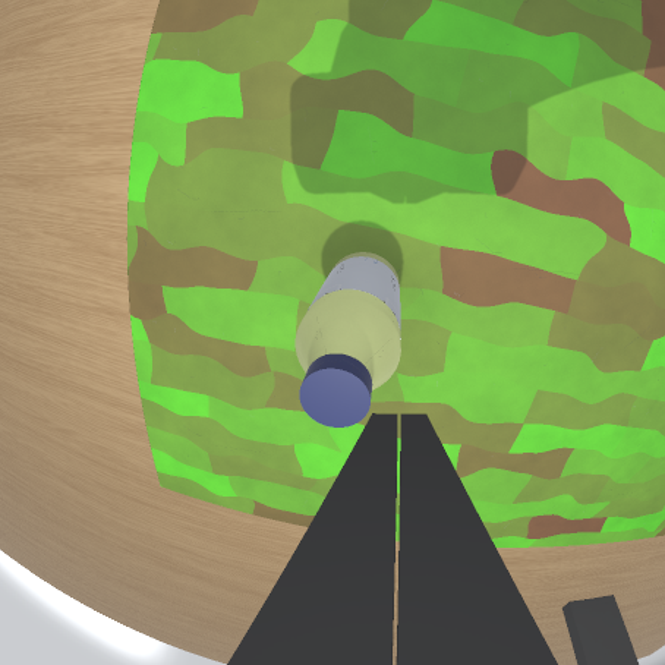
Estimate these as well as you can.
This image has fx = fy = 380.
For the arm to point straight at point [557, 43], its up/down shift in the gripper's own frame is 16.5 cm up.
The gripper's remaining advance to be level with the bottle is 7.2 cm.
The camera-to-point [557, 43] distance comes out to 22.0 cm.
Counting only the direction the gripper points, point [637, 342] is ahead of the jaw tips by 20.0 cm.
